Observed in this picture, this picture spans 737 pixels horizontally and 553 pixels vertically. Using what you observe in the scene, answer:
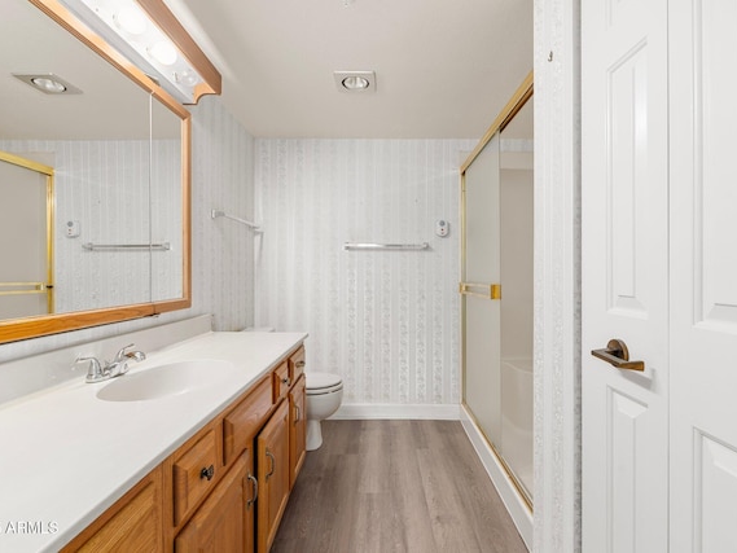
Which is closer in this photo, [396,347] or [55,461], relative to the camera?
[55,461]

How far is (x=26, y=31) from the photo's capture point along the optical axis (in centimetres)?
107

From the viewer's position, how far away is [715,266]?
61 centimetres

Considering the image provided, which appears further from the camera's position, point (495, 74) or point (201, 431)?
point (495, 74)

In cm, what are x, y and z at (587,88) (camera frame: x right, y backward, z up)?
(59, -96, 51)

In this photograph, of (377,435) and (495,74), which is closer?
(495,74)

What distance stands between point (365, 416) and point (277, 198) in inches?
73.5

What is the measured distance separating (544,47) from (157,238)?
5.59 ft

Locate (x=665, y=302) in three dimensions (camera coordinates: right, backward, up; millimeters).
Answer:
(600, -711, -52)

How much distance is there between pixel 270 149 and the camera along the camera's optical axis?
9.55 ft

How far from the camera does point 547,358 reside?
114 cm

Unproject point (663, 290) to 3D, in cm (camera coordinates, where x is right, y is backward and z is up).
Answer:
(60, -71, -3)

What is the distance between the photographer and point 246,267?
9.00 ft

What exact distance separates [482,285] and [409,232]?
2.77 feet

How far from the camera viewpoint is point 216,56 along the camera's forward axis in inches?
72.0

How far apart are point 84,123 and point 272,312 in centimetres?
185

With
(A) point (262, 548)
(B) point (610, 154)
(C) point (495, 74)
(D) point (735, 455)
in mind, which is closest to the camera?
(D) point (735, 455)

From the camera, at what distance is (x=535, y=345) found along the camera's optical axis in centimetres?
125

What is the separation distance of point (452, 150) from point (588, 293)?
7.17ft

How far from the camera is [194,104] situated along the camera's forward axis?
1.76 meters

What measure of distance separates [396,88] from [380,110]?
30cm

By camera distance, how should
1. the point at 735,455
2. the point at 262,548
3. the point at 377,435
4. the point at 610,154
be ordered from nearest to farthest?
the point at 735,455
the point at 610,154
the point at 262,548
the point at 377,435

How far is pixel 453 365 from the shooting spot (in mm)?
2872
